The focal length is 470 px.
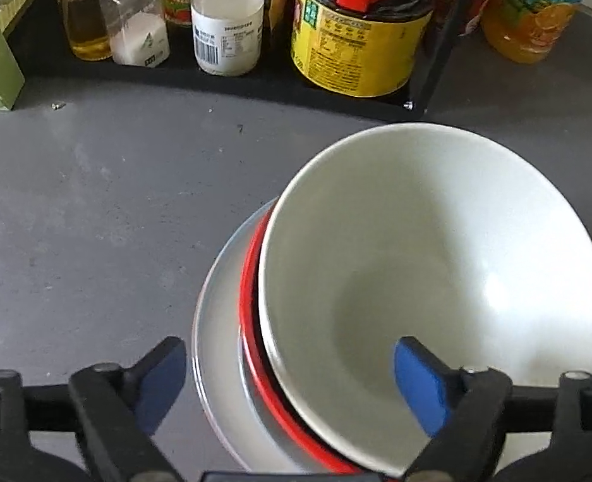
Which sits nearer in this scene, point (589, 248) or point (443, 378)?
point (443, 378)

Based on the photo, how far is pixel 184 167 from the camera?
343 mm

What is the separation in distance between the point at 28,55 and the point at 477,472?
18.05 inches

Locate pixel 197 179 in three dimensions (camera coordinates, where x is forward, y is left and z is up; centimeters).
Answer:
(34.1, 7.2, 4.5)

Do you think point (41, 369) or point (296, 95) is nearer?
point (41, 369)

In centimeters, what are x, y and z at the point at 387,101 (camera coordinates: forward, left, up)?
(35.4, -7.2, 10.9)

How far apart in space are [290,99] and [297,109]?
1.1cm

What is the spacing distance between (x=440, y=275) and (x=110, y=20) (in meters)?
0.30

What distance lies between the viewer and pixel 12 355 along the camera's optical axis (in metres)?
0.28

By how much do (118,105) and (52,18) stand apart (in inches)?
5.77

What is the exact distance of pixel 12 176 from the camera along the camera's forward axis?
12.86 inches

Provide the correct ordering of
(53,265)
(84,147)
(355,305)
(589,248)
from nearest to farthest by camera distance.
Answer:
(589,248) < (355,305) < (53,265) < (84,147)

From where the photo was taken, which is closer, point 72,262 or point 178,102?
point 72,262

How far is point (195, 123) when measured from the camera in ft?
1.18

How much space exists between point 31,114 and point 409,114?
31.8 cm

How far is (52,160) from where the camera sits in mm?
336

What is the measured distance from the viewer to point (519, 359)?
0.659 feet

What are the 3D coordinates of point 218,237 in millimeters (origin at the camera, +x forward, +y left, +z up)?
(324, 53, 2)

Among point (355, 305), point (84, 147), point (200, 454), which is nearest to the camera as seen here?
point (355, 305)

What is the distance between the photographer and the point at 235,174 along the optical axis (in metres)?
0.34

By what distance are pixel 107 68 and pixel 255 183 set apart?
165 mm

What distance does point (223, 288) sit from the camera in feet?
0.86

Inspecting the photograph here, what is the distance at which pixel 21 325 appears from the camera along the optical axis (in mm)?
284
